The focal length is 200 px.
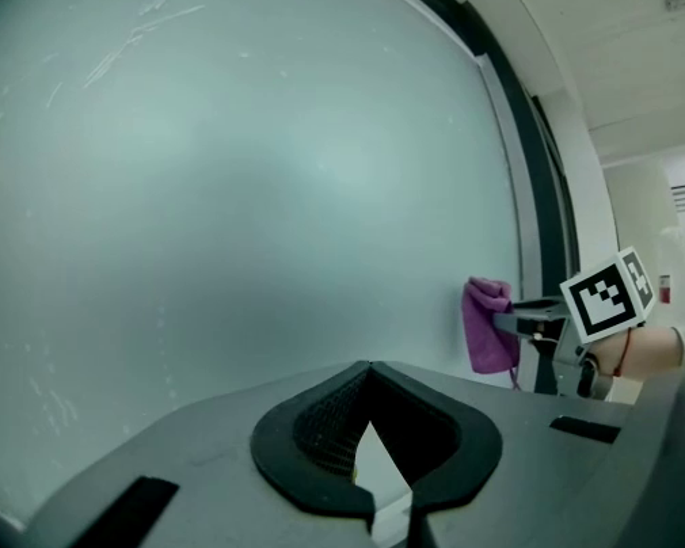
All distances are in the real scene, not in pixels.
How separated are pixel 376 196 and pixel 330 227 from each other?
0.070 m

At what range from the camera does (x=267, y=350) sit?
0.541 feet

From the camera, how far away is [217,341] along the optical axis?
147mm

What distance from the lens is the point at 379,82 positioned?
223mm

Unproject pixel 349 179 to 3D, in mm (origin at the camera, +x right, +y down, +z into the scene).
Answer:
(6, -99, 201)

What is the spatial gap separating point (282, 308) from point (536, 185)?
2.168 ft

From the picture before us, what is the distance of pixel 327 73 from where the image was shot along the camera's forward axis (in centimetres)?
18.7

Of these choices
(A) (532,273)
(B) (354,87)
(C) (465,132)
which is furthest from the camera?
(A) (532,273)

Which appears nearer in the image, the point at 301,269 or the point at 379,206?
the point at 301,269

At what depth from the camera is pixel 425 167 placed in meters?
0.258

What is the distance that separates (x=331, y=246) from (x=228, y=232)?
90mm

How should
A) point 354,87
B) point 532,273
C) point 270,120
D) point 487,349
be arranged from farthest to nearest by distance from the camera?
point 532,273
point 487,349
point 354,87
point 270,120

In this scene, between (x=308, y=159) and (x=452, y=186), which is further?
(x=452, y=186)

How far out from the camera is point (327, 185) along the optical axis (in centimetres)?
19.0

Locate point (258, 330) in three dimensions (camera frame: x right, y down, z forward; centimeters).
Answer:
(-6.9, 4.6, 16.2)

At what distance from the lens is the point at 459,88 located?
34.2 centimetres

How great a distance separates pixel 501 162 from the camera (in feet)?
1.370

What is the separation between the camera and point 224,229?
0.150m

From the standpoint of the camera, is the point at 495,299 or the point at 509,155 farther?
the point at 509,155

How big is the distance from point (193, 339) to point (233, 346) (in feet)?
0.105

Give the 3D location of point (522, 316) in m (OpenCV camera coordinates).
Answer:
(0.215, 0.055, 0.192)

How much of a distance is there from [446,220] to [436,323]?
15.3 cm

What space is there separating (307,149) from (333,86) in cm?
10.6
